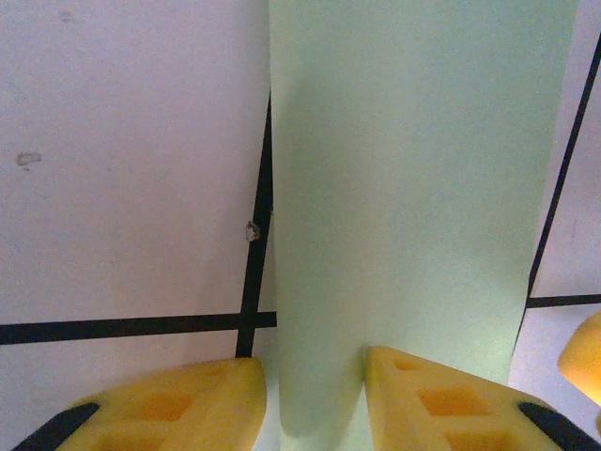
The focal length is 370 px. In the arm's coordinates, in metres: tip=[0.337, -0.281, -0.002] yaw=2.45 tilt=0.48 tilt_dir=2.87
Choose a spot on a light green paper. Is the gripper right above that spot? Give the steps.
Light green paper: at (414, 107)
Going straight down, the gripper lands at: (304, 363)
Gap right in the picture ≈ 0.021 m
Gap up in the picture ≈ 0.062 m
Picture right, in the arm's axes = (cos(yaw), sin(yaw)) = (cos(2.45), sin(2.45)) = (-0.770, 0.638)
Picture up, in the arm's axes = (-sin(yaw), cos(yaw)) = (-0.638, -0.770)
Move = gap right × picture right + gap up × picture up = 0.021 × (-0.770, 0.638) + 0.062 × (-0.638, -0.770) = (-0.056, -0.034) m
Goal = tip + move = (0.337, -0.281) + (-0.056, -0.034) = (0.281, -0.315) m
Length of the move = √((-0.056)² + (-0.034)²) = 0.066 m
Lined up (within 0.02 m)? 0.066 ≥ 0.02, so no
